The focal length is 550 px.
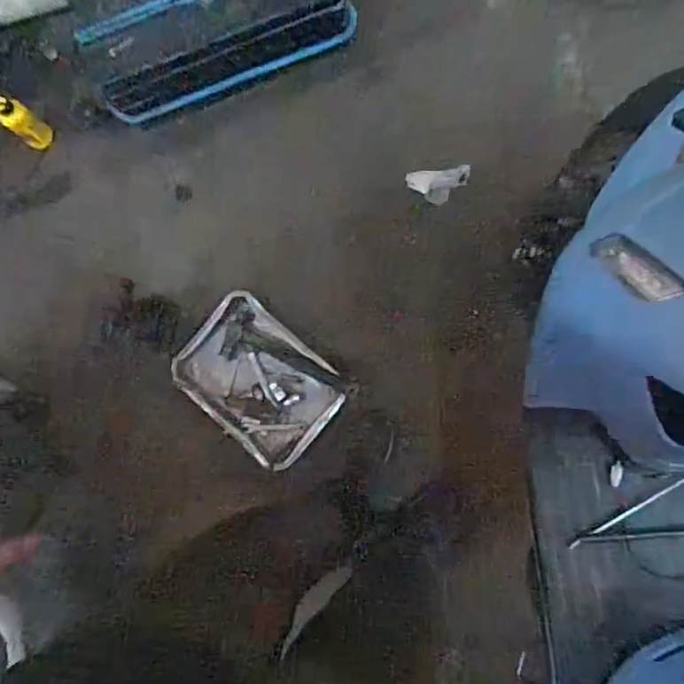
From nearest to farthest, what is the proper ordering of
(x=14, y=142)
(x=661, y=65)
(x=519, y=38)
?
1. (x=661, y=65)
2. (x=519, y=38)
3. (x=14, y=142)

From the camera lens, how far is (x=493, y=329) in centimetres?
106.1

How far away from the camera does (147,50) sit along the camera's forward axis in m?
1.101

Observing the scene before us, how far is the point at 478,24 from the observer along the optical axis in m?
1.151

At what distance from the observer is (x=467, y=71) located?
3.898ft

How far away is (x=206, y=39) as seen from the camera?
1.101 meters

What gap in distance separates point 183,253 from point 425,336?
0.584 meters

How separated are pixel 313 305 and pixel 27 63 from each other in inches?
33.07

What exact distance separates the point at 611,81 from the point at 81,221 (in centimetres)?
119.6

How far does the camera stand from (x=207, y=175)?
48.51 inches

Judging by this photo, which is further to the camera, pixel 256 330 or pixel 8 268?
pixel 8 268

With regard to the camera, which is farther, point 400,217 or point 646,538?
point 400,217

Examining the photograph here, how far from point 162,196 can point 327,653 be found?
1.023m

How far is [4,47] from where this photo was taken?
1214 mm

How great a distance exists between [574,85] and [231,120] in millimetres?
725

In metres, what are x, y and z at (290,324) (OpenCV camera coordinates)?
(-0.118, -0.039, 1.245)

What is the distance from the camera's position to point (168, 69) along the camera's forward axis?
1.131m

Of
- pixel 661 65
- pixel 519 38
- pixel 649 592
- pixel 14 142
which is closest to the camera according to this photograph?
pixel 649 592

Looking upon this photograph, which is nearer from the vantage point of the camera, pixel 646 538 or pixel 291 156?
pixel 646 538

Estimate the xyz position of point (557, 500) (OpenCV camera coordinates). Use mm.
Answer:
(334, 244, 848)

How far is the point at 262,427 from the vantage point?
1.210 m

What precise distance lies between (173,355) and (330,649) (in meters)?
0.678

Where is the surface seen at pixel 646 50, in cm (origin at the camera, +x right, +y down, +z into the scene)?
(57.4, -54.9, 103.4)
